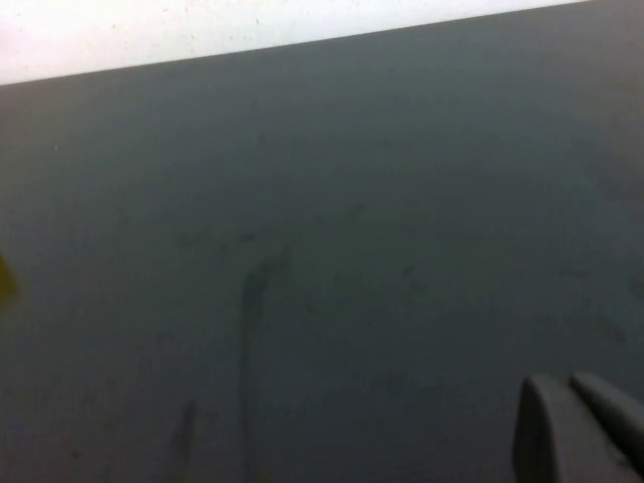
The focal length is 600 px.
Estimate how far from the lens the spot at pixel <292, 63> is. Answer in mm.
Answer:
556
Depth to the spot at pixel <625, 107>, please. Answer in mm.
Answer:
451
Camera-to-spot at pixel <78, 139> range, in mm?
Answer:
492
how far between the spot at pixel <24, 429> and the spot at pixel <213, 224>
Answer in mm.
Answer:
163
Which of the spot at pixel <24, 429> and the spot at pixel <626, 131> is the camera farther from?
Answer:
spot at pixel <626, 131>
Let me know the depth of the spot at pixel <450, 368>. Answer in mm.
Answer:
288
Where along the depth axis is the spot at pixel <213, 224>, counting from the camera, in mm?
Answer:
394
